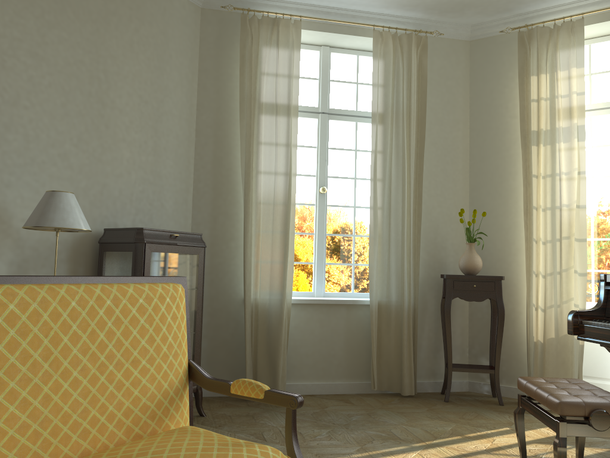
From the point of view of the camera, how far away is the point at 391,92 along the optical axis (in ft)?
16.4

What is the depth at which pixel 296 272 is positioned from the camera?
5177 mm

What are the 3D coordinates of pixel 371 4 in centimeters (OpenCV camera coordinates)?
(62, -209, 491)

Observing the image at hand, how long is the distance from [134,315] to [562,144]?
13.7 ft

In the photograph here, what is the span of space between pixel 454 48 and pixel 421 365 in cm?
316

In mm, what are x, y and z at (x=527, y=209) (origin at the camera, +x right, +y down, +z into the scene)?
(2018, -176, 4792)

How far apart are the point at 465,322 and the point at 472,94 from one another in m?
2.28

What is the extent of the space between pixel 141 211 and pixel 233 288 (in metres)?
1.07

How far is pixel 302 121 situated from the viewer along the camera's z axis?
17.4ft

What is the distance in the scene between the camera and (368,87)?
17.9 feet

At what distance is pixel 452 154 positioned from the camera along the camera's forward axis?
17.2 feet

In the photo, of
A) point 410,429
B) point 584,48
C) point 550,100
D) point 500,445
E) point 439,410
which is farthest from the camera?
point 584,48

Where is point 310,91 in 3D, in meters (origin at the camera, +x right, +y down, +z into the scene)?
(0.06, -1.39, 5.33)

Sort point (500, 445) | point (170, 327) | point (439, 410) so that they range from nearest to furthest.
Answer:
point (170, 327), point (500, 445), point (439, 410)

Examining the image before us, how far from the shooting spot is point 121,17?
13.5ft

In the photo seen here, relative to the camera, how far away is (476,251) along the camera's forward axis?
5171 millimetres

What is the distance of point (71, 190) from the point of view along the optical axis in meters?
3.73

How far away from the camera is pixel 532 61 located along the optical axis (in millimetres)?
4850

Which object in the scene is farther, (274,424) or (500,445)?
(274,424)

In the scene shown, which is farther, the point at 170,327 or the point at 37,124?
the point at 37,124

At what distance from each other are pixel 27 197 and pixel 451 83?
3977 mm

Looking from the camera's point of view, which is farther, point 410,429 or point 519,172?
point 519,172

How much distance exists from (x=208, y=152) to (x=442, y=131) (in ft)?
7.54
